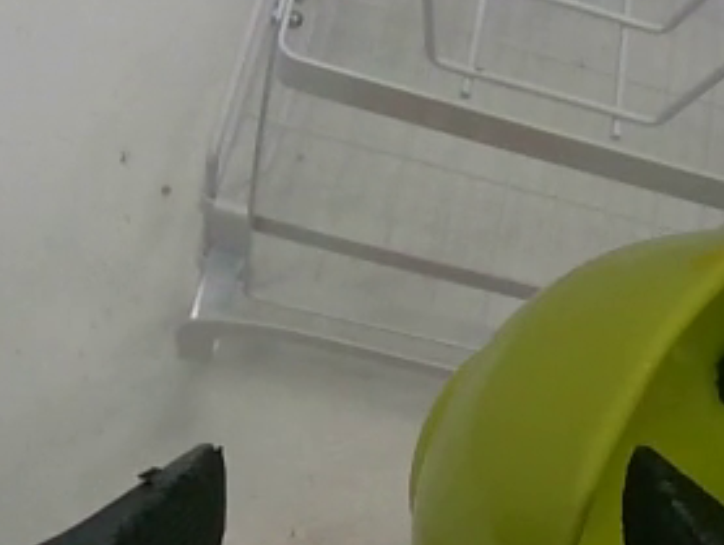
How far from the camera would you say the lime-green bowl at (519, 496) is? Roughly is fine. Close to 14 cm.
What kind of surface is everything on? A plain, whitish surface
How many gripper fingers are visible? Two
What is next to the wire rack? A lime-green bowl is next to the wire rack, partly in front of it.
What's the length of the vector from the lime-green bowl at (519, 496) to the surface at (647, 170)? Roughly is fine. About 17 cm, straight-line.
